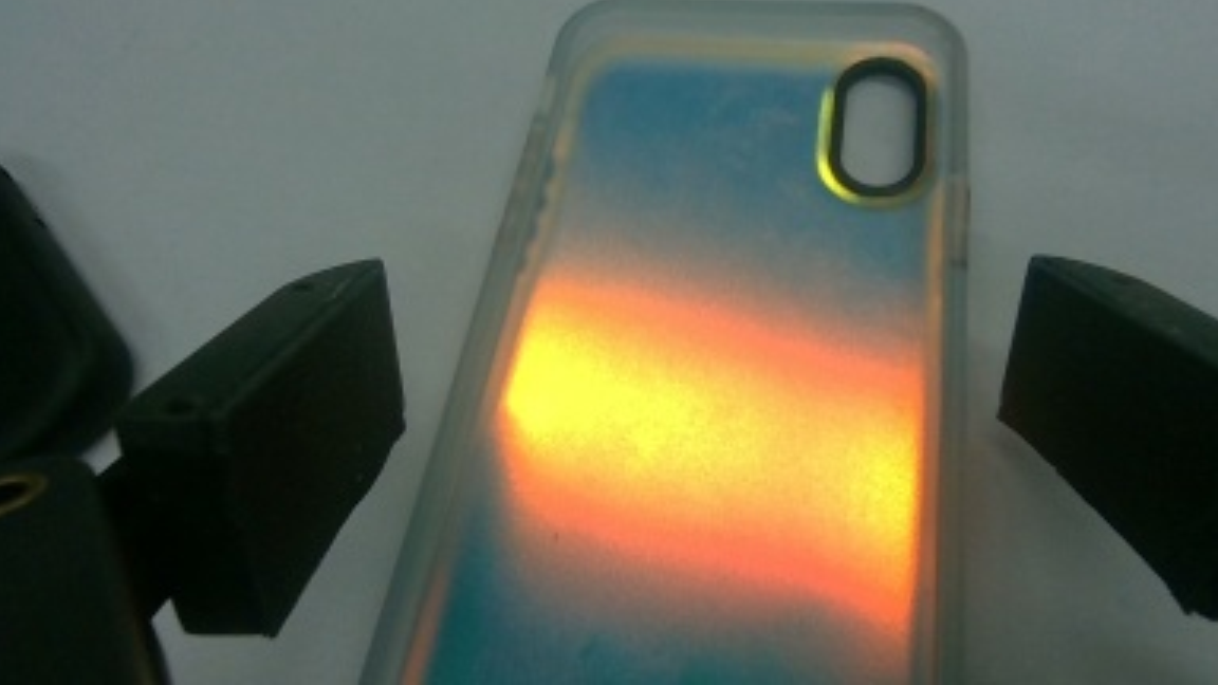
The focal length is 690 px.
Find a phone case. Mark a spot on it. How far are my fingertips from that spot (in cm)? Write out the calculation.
Where the fingertips would meet: pixel (706, 357), depth ≈ 11.2 cm
Phone case: pixel (683, 528), depth ≈ 9.7 cm
Ahead = object depth - fingertip depth = 9.7 - 11.2 = -1.5 cm
Right of the fingertips ≈ -0.4 cm
Down from the fingertips ≈ 2.3 cm
Total distance = √(ahead² + right² + down²) = √((-1.5)² + (-0.4)² + 2.3²) = 2.8 cm
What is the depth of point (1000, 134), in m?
0.119
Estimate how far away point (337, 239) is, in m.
0.126
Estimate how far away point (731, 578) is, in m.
0.094
